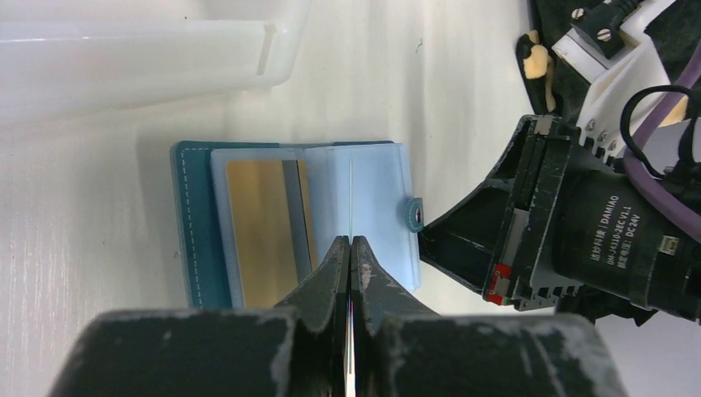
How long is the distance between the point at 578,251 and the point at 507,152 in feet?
0.207

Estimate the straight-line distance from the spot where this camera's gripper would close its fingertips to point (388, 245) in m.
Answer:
0.069

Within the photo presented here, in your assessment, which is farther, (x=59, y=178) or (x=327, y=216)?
(x=327, y=216)

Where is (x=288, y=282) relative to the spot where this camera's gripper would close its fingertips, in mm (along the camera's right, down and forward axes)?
(-31, 21, 21)

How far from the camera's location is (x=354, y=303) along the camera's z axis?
0.083 metres

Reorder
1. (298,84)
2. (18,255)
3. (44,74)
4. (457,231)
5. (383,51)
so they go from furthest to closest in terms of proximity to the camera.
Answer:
(383,51), (457,231), (298,84), (18,255), (44,74)

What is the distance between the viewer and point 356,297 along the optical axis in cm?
8.5

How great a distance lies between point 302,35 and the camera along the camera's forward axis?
0.661ft

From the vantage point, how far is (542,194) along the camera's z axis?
16.4 cm

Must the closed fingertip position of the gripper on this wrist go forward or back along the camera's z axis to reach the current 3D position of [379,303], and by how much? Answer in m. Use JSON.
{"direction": "back", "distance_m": 0.070}

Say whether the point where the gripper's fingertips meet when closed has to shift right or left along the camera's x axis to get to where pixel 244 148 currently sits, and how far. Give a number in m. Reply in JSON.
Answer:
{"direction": "left", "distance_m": 0.047}

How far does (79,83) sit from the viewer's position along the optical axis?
4.01 inches

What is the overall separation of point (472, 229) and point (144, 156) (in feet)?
0.578

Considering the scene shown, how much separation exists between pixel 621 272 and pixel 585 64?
10.5 cm

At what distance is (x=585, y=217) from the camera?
6.24 inches

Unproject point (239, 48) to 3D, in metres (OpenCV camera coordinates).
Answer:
(-0.044, -0.056, 0.132)

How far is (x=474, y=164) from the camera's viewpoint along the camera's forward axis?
339 millimetres

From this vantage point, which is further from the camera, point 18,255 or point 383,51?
point 383,51

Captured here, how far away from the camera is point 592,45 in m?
0.177

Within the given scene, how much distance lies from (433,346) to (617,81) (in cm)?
19.1

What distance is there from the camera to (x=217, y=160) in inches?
5.74

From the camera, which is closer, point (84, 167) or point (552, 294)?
point (84, 167)

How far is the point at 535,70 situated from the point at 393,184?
0.324m

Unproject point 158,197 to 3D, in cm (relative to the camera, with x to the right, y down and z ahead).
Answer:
(-8.2, -0.1, 14.7)

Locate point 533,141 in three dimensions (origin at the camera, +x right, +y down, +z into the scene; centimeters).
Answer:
(9.1, -2.9, 18.1)

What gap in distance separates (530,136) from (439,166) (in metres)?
0.114

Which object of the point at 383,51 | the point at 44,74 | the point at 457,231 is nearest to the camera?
the point at 44,74
